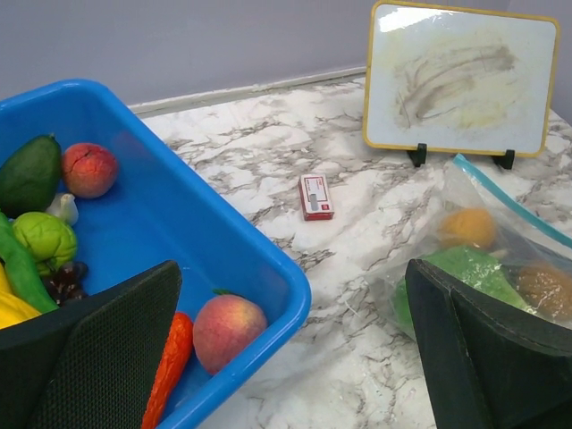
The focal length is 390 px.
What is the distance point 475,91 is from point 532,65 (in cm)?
10.0

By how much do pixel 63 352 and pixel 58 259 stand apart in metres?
0.390

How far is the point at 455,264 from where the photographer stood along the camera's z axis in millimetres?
385

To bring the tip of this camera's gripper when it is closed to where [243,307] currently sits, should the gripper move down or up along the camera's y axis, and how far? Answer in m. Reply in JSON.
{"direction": "down", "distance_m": 0.066}

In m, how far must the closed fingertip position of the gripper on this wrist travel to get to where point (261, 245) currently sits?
0.197

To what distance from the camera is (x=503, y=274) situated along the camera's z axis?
37.7 centimetres

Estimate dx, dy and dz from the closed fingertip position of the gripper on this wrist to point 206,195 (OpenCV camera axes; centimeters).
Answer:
(-7.8, -3.8, 22.4)

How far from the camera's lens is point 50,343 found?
7.7 centimetres

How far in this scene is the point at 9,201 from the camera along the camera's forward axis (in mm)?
431

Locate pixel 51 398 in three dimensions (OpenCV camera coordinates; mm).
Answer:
(-45, 35, 77)

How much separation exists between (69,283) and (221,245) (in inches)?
6.72

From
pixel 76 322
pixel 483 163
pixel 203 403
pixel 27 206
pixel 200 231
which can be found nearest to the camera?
pixel 76 322

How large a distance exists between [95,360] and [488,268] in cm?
37.9

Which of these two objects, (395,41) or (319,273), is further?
(395,41)

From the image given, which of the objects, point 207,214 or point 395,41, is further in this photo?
point 395,41

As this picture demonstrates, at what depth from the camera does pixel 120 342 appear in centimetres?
10.3

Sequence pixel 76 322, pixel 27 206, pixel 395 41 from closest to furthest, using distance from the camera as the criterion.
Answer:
pixel 76 322, pixel 27 206, pixel 395 41

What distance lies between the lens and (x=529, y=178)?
59.8 cm

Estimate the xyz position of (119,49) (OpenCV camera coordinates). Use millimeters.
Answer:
(-237, -235, 569)

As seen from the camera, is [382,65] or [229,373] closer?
[229,373]

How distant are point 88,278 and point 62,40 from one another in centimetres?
32.4

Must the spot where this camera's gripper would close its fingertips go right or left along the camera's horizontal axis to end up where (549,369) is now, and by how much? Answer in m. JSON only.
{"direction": "right", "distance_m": 0.040}

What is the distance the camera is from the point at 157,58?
601 millimetres

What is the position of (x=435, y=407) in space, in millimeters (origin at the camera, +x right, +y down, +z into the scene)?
(46, 59, 114)

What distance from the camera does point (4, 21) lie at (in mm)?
492

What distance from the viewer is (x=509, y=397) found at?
0.071 meters

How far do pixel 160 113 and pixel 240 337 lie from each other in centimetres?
42.1
